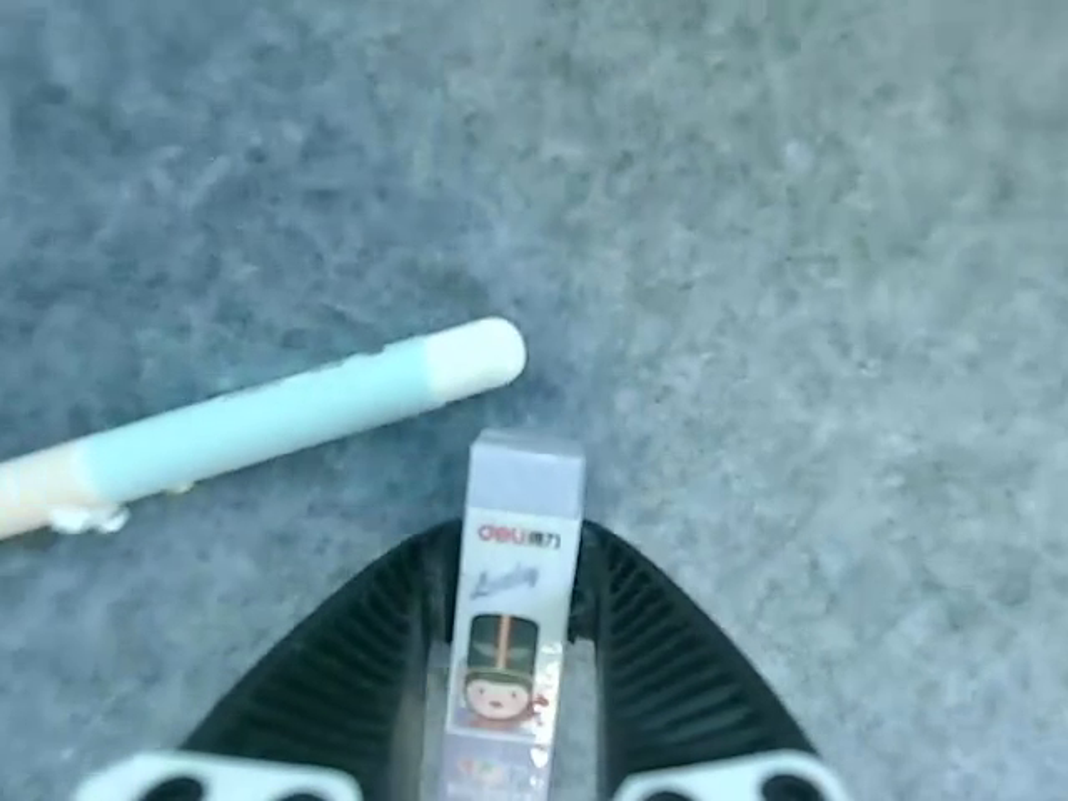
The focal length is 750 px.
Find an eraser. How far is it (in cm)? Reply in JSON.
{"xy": [528, 479], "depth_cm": 10.8}
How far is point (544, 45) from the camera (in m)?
0.120
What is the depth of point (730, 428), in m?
0.131
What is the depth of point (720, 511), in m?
0.133
